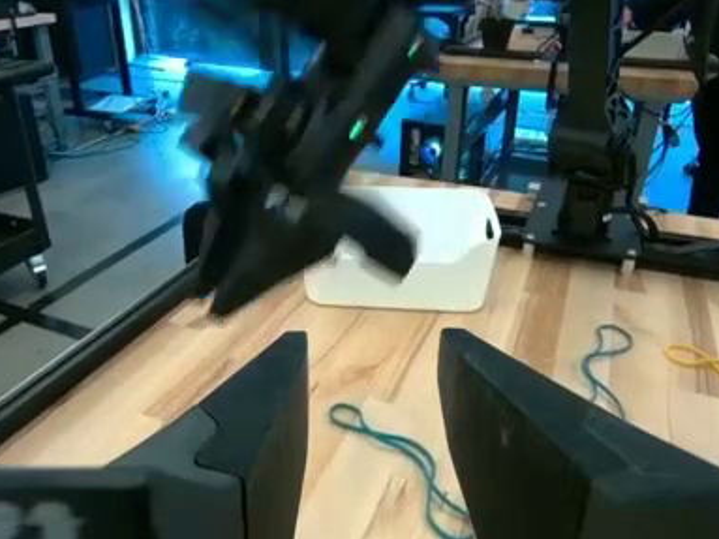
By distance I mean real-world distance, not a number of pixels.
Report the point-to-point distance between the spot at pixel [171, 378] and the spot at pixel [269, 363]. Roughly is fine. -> Somewhere around 45 cm.
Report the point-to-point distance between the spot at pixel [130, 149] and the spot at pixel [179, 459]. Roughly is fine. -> Somewhere around 408 cm.
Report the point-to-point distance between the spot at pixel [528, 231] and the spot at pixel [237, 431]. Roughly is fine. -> Somewhere around 70 cm.
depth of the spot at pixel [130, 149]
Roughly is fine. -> The camera is 379 cm from the spot at pixel [130, 149].
